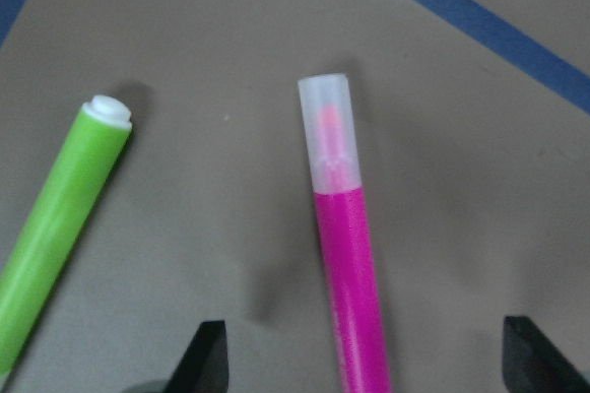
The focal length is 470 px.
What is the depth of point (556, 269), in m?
0.155
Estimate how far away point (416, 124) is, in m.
0.151
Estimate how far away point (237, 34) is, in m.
0.149
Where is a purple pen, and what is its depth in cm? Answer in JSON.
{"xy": [326, 103], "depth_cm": 14.4}
